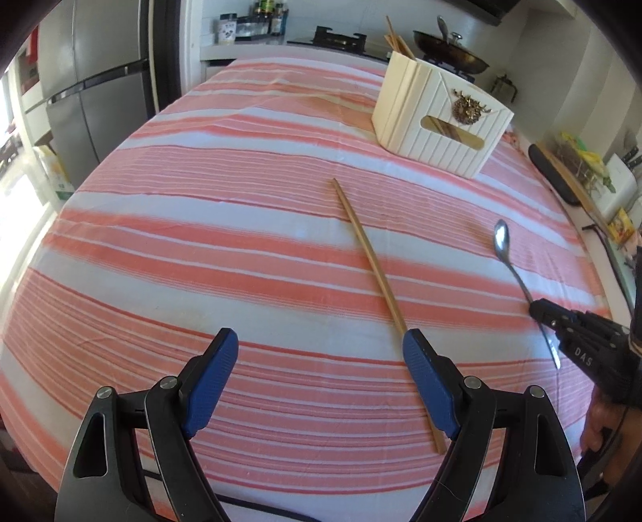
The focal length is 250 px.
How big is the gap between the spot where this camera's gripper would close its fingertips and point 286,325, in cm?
2.1

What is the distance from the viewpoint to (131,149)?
0.710 feet

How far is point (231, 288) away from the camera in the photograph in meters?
0.147

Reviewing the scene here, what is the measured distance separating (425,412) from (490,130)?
313 millimetres

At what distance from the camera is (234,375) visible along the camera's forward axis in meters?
0.118

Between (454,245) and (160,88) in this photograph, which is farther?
(160,88)

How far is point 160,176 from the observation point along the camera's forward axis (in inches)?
7.58

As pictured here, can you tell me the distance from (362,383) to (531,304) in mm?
201

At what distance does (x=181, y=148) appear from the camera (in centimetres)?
22.0

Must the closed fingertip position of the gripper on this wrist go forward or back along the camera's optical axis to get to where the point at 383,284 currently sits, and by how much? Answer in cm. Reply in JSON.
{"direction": "forward", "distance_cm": 3.4}

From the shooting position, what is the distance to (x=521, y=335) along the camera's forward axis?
6.34 inches

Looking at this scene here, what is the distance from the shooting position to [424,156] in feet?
0.892

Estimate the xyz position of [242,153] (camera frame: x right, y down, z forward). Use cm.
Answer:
(-7.8, -11.4, 22.5)

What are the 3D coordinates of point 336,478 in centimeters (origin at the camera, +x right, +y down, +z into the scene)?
(0.9, 11.0, 9.4)

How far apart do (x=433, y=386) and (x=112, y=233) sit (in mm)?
233

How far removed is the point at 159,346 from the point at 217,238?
8.5cm

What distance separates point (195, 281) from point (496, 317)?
0.764 feet

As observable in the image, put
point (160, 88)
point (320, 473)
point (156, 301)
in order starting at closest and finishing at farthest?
point (320, 473), point (156, 301), point (160, 88)

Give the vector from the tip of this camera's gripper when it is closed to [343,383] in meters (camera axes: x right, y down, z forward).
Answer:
(0.014, 0.030, -0.005)

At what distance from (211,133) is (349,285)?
236 mm

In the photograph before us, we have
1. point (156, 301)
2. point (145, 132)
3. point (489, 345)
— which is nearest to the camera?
point (156, 301)

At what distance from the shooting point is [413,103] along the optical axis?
21.8cm

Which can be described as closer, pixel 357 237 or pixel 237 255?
pixel 237 255

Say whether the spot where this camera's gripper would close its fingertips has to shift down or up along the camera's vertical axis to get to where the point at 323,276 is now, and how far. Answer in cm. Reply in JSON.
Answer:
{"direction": "up", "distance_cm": 2.8}

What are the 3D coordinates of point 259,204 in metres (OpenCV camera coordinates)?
(-0.047, -0.048, 0.189)

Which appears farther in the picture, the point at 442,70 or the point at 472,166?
the point at 472,166

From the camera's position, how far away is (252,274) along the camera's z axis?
0.154 meters
